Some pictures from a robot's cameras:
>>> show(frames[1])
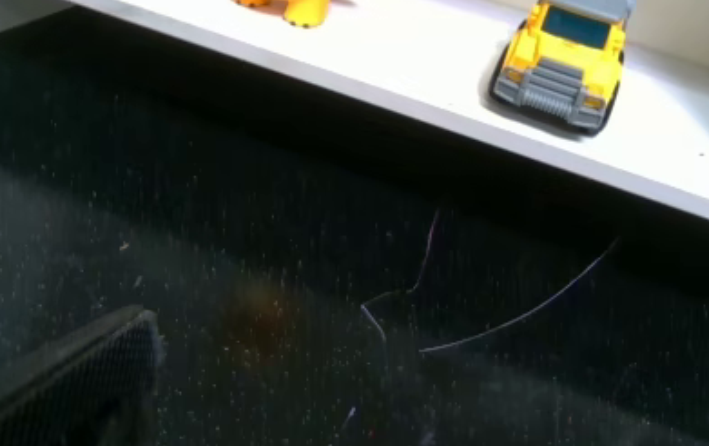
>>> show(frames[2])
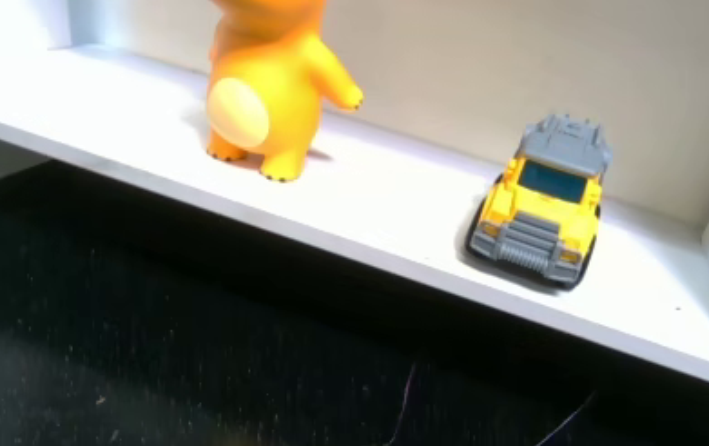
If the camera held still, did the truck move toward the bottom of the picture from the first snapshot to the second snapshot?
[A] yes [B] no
[A] yes
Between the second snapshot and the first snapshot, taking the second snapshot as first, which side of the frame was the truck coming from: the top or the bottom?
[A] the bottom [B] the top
[A] the bottom
